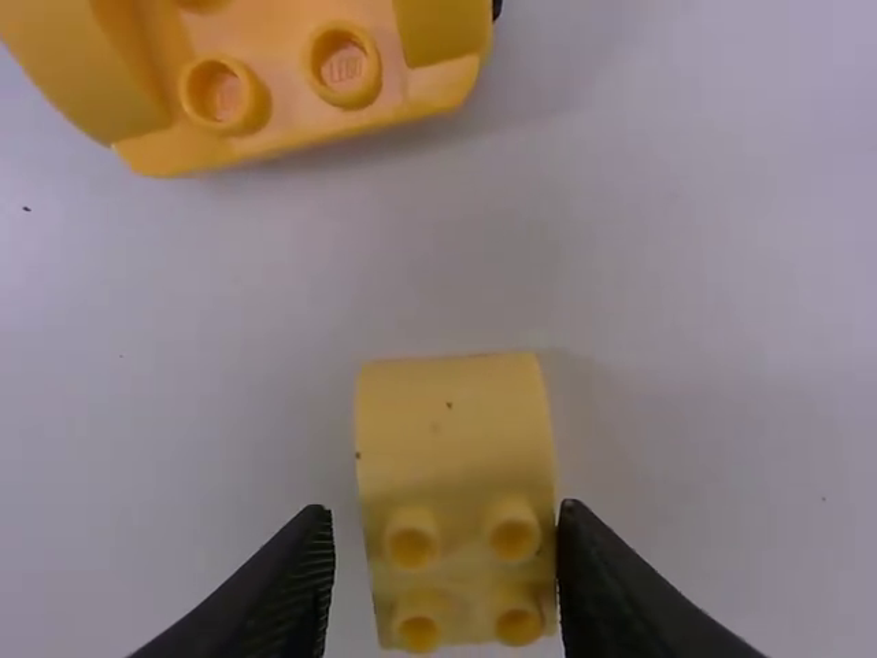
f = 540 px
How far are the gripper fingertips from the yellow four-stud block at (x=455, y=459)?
Approximately 0.019 metres
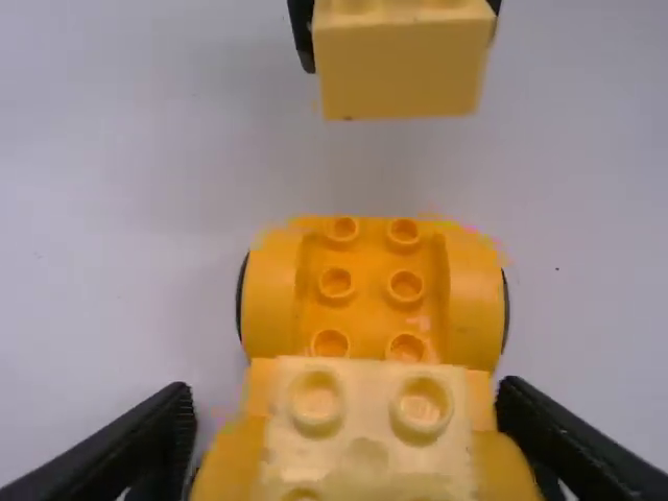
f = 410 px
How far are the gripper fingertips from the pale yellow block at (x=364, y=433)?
Approximately 0.034 metres
